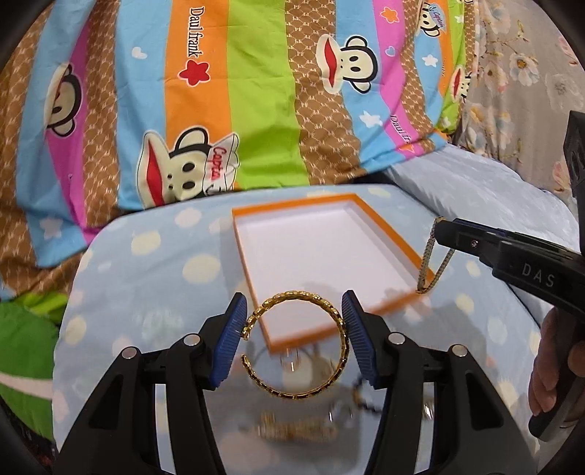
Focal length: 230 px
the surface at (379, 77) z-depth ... 488 millimeters
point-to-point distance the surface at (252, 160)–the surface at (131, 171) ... 249 millimeters
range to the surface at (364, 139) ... 474 millimeters
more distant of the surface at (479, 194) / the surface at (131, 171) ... the surface at (479, 194)
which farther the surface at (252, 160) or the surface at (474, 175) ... the surface at (474, 175)
